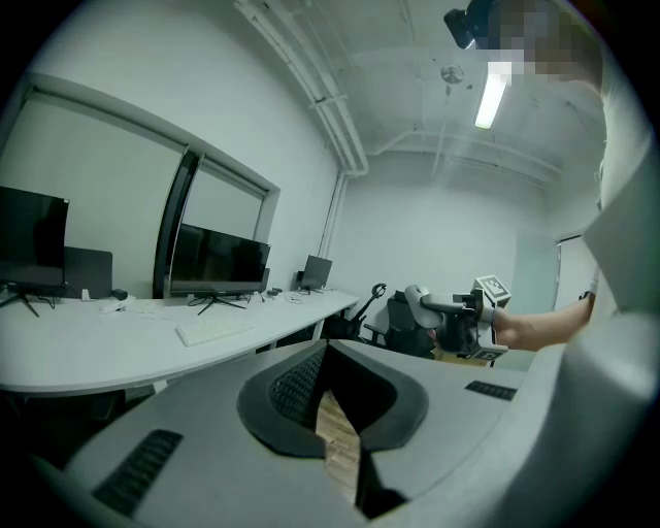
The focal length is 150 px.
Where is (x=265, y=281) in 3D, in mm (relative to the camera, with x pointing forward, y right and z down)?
(1342, -539, 148)

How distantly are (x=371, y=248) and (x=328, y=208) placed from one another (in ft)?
2.93

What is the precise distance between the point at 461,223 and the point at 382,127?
193.4cm

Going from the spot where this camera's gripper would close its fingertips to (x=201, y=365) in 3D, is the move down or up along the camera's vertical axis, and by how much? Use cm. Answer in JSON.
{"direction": "down", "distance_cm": 30.0}

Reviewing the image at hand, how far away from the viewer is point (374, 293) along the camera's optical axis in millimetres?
1766

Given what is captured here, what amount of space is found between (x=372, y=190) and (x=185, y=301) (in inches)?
106.69

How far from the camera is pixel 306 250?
2023 mm

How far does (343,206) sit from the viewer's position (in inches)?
99.63

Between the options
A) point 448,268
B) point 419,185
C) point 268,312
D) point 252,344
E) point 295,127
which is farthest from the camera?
point 419,185

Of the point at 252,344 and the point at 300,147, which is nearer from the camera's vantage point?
the point at 252,344

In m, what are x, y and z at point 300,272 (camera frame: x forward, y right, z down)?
(1.737, -0.284, 0.093)

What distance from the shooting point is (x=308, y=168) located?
164.8 cm

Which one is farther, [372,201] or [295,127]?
[372,201]

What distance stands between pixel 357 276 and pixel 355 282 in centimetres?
8.8

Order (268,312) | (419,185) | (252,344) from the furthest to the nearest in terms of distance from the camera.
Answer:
1. (419,185)
2. (268,312)
3. (252,344)

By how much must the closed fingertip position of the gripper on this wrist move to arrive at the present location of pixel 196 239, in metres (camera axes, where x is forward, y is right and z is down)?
(0.529, -0.647, -0.176)

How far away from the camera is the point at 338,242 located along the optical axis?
2.53m

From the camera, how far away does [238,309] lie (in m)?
0.91

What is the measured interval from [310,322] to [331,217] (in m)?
1.69

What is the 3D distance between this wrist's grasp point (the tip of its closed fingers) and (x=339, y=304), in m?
1.66

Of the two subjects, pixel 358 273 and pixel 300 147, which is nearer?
pixel 300 147

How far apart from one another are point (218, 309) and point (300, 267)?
1225 mm

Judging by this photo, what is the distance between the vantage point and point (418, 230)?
2.08 metres

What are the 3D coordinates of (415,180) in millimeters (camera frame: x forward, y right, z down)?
(2119, 1420, -1334)

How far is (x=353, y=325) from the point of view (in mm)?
1756

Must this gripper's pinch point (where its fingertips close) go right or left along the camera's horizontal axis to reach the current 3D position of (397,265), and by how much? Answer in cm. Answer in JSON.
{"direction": "right", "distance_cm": 104.6}

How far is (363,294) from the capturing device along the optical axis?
234.6 centimetres
